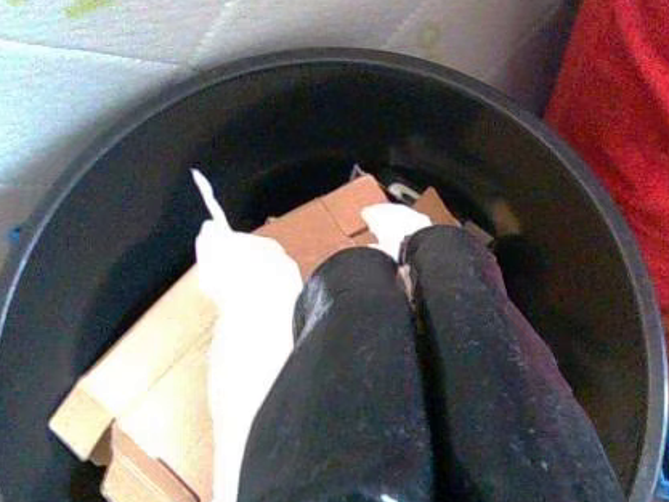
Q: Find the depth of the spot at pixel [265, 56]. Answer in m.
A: 0.327 m.
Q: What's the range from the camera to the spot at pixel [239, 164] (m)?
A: 0.384 m.
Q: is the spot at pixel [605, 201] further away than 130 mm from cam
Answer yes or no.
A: Yes.
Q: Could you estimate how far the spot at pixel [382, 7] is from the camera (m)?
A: 0.343 m.
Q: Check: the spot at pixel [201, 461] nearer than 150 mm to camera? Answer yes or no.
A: No.
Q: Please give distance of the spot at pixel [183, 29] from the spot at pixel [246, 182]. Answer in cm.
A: 11.9 cm.
